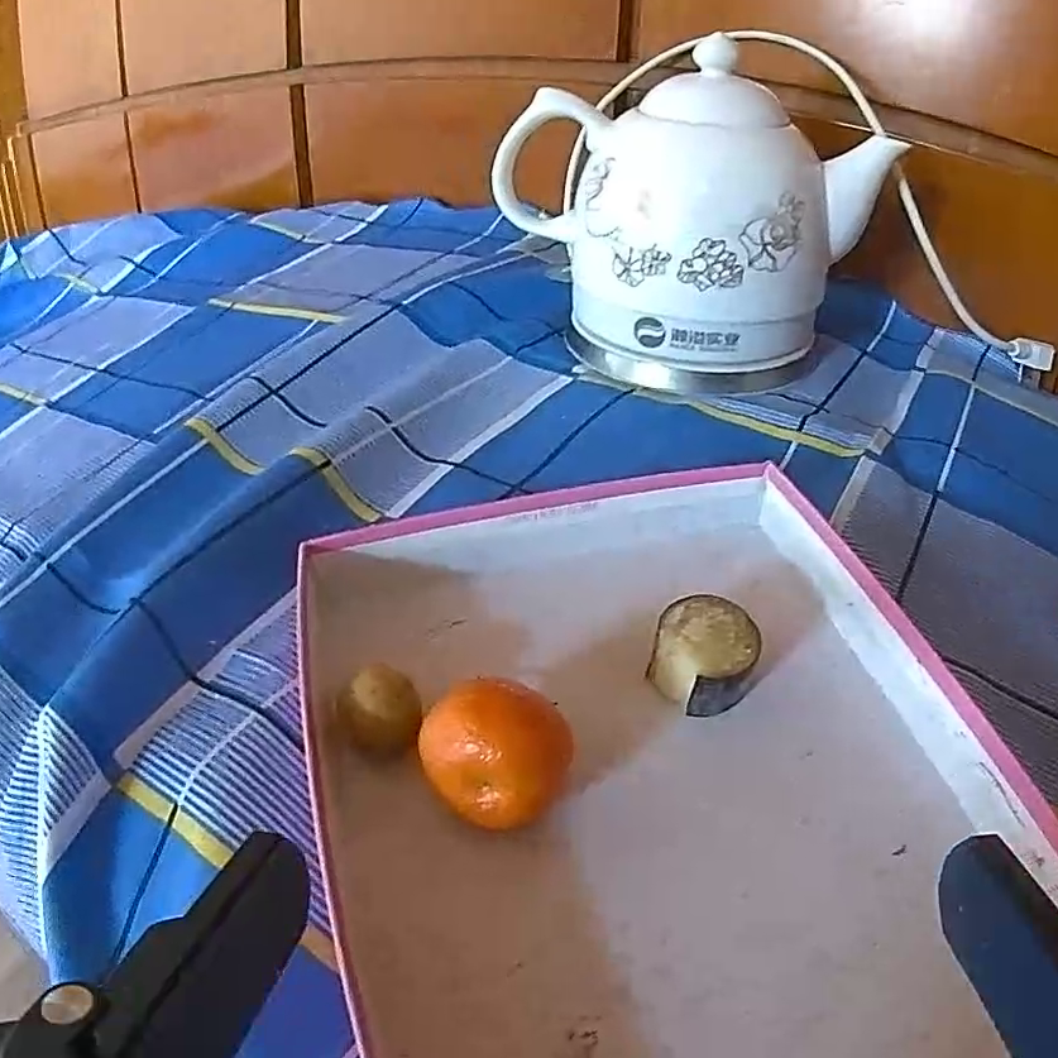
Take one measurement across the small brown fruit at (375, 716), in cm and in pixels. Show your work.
True span ≈ 2.7 cm
Edge pixels: (361, 750), (396, 670)
Span in pixels = √((396 − 361)² + (750 − 670)²) = 87 px
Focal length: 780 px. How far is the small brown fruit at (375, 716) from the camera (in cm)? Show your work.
Distance = focal length × true span ÷ span in pixels = 780 × 2.7 ÷ 87 = 24.2 cm
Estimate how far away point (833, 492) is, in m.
0.349
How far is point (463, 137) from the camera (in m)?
0.602
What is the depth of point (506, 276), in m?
0.505
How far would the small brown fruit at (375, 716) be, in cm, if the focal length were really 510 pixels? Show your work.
Distance = focal length × true span ÷ span in pixels = 510 × 2.7 ÷ 87 = 15.8 cm
